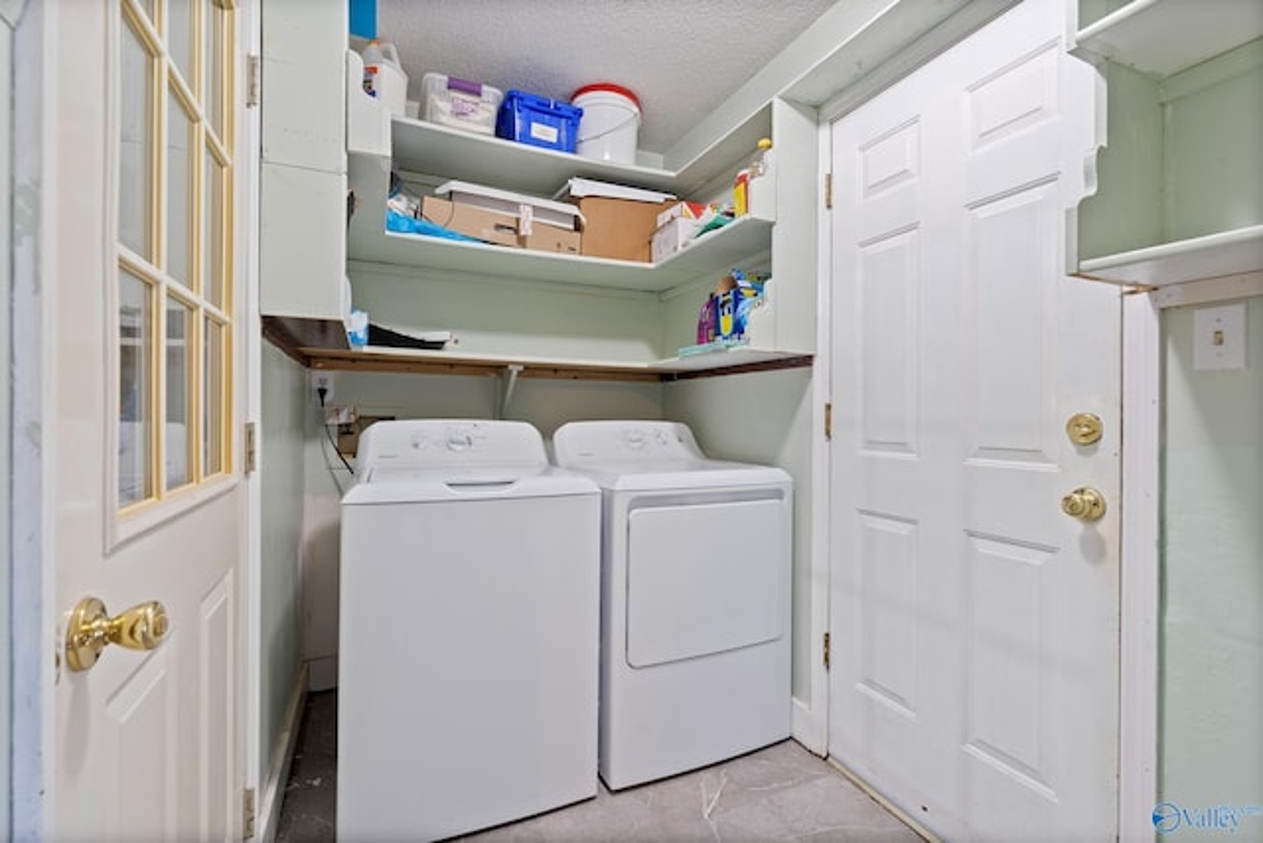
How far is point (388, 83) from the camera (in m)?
1.83
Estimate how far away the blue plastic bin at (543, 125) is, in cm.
222.7
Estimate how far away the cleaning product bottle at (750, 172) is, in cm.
196.5
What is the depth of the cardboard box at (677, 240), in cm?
227.8
